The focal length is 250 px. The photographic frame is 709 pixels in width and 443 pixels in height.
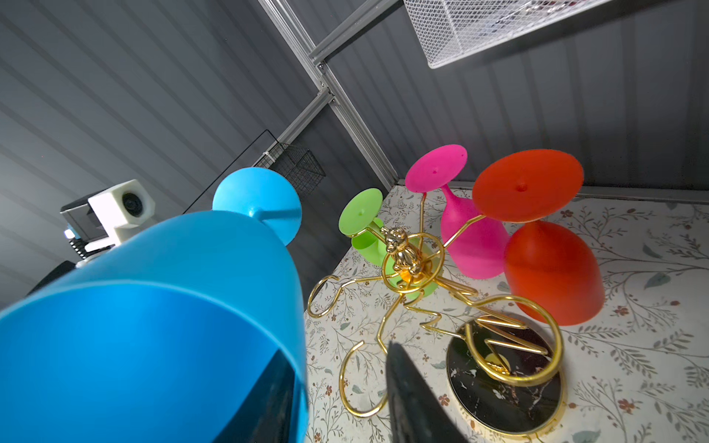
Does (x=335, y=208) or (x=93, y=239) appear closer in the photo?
(x=93, y=239)

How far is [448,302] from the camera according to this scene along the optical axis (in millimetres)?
506

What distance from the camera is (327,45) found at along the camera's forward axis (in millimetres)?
642

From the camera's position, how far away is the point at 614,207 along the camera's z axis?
429 millimetres

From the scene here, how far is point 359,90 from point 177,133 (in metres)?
0.485

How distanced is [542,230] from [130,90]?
0.759m

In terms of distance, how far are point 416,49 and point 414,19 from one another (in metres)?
0.185

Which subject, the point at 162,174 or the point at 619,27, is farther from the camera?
the point at 162,174

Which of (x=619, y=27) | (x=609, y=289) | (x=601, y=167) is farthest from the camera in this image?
(x=601, y=167)

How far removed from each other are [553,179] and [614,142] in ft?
1.247

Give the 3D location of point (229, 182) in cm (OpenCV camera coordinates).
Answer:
(-8.8, -2.5, 19.7)

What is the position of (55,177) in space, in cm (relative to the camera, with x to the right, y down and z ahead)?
(-56.9, -7.3, 49.4)

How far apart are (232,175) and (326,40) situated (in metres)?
0.580

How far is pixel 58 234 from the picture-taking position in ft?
1.665

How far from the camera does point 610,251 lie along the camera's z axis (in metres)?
0.394

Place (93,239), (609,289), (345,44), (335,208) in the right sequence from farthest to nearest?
(335,208)
(345,44)
(609,289)
(93,239)

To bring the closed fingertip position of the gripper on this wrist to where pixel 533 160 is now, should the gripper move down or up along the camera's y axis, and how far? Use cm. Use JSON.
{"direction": "up", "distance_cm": 9.5}

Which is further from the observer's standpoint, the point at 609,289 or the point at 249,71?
the point at 249,71

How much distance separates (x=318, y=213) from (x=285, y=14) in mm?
523

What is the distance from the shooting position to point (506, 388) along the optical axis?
0.356 m

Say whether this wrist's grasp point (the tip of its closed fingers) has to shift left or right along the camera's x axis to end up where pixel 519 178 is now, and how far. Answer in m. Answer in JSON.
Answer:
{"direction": "right", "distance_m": 0.154}

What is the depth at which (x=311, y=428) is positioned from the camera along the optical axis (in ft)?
1.707

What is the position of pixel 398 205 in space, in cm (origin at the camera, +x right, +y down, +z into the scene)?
(18.6, -3.3, 81.3)

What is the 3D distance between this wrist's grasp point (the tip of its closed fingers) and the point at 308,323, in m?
0.686

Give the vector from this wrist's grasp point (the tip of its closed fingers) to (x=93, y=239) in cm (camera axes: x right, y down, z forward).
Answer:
(-19.5, -3.3, 10.2)

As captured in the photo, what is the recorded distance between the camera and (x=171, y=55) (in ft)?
1.851

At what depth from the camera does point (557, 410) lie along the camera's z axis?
31.2cm
